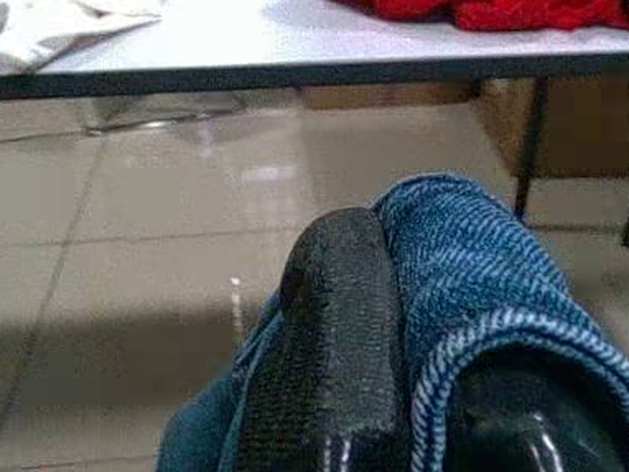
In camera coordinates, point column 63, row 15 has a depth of 45.8 cm.
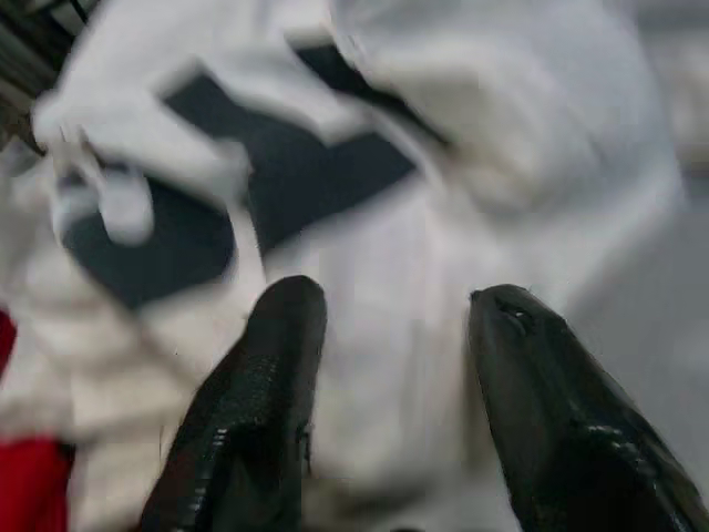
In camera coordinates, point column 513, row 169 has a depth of 10.9 cm.
